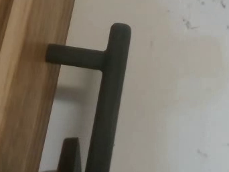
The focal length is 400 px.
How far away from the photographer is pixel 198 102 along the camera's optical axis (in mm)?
331

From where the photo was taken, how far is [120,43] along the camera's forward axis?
274mm

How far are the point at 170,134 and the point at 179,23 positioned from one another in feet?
0.317

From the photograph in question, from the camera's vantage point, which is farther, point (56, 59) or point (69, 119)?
point (69, 119)

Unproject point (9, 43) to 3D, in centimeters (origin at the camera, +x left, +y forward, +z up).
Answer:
(5.7, 21.6, 2.3)

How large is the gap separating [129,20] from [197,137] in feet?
0.376

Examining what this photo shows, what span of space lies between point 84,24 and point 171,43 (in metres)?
0.077

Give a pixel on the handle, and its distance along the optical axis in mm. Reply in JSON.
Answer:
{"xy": [106, 112], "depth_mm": 259}

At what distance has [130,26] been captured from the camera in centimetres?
35.2

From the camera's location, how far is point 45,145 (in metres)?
0.322

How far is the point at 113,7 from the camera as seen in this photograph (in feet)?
1.170

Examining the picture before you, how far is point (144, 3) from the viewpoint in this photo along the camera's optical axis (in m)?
0.358

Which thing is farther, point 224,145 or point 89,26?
point 89,26

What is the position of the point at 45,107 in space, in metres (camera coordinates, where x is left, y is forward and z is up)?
(0.052, 0.303, -0.016)

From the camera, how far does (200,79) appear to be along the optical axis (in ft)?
1.104

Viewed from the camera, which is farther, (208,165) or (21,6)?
(208,165)

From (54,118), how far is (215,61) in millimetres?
141

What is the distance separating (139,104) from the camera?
0.332 metres
